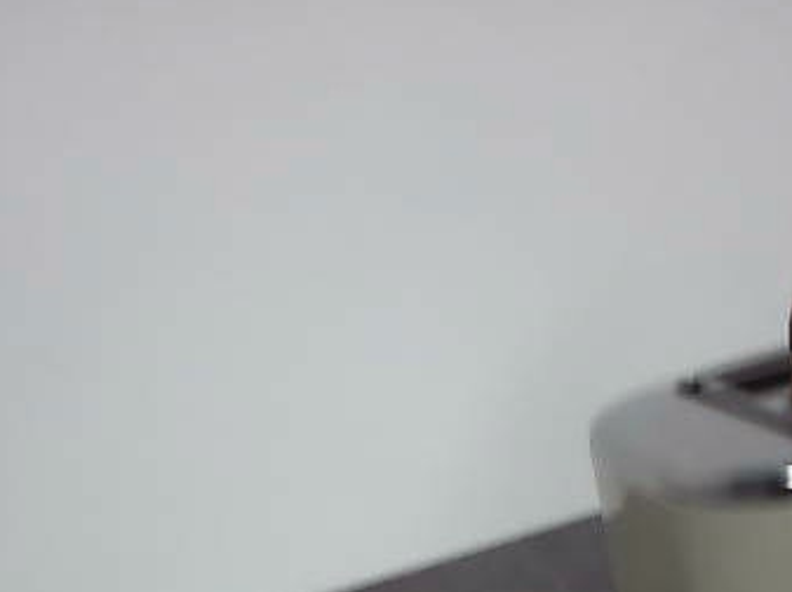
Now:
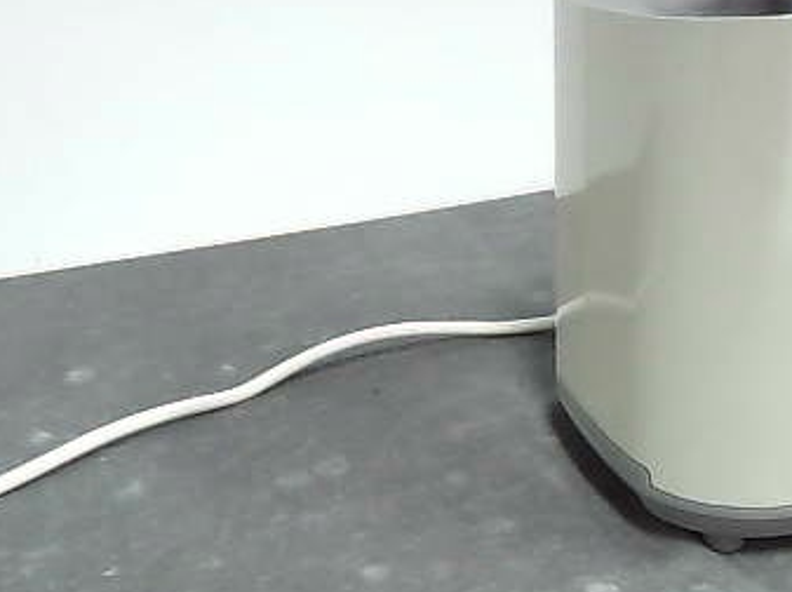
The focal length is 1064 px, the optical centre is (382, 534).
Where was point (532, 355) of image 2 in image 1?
out of view
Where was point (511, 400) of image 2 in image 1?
out of view
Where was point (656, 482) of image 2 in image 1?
out of view
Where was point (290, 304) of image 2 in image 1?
out of view
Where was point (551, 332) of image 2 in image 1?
out of view
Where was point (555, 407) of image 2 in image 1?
out of view
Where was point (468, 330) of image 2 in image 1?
out of view
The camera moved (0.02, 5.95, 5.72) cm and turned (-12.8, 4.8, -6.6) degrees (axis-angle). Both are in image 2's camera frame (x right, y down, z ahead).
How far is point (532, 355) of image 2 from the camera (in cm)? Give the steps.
Same point in image 1: out of view, so can't triangulate
Depth ≈ 52.7 cm
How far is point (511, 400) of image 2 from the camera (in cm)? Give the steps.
Same point in image 1: out of view, so can't triangulate
Depth ≈ 48.7 cm
